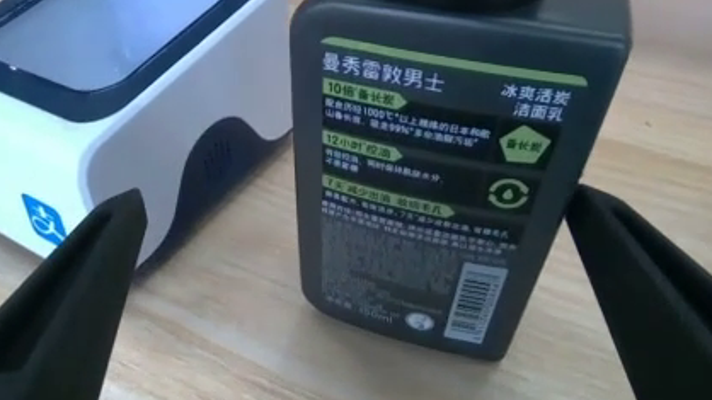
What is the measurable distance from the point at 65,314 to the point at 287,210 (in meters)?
0.13

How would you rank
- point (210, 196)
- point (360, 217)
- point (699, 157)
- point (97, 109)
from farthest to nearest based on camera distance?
1. point (699, 157)
2. point (210, 196)
3. point (97, 109)
4. point (360, 217)

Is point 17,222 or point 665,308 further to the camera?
point 17,222

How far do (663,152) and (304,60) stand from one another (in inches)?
7.73

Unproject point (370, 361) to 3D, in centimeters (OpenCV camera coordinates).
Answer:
(0.4, 4.9, 16.4)

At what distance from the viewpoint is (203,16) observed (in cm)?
18.1

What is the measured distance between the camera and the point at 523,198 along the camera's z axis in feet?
0.37

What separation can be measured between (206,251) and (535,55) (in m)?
0.14

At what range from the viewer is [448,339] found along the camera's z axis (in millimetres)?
151

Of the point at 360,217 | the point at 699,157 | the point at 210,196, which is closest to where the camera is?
the point at 360,217

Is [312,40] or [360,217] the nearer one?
[312,40]

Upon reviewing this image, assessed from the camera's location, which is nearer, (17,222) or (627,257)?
(627,257)

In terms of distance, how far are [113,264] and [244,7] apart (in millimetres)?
111

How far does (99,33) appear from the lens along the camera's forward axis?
19.6 centimetres

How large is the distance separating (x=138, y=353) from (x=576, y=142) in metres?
0.14

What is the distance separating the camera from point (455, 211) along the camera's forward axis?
119 millimetres

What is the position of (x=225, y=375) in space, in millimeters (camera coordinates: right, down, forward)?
(-39, 52, 160)

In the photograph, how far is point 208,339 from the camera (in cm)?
16.8

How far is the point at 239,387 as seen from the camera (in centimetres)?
15.7

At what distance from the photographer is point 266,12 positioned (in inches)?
7.45

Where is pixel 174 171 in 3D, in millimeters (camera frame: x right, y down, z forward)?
(-58, -9, 173)

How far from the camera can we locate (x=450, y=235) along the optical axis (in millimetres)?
124
